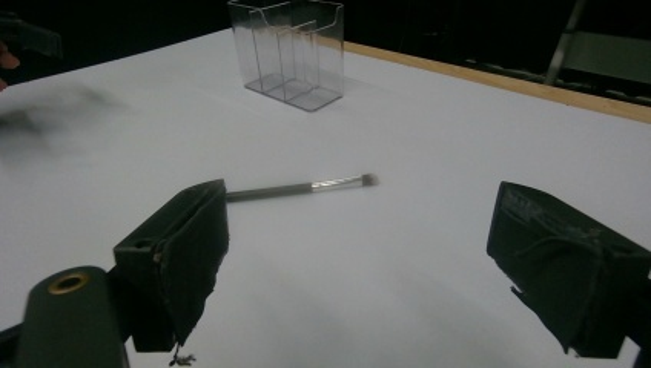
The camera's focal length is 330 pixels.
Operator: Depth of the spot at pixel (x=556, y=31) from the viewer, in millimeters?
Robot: 1823 millimeters.
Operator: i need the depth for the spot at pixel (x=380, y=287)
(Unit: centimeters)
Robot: 19.7 centimeters.
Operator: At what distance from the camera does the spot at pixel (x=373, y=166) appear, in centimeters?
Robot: 29.1 centimeters.
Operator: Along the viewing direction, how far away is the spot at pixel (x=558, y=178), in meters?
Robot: 0.268 meters.
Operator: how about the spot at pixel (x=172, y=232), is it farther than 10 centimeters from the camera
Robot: Nope.
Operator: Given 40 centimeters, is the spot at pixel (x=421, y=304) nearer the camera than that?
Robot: Yep.
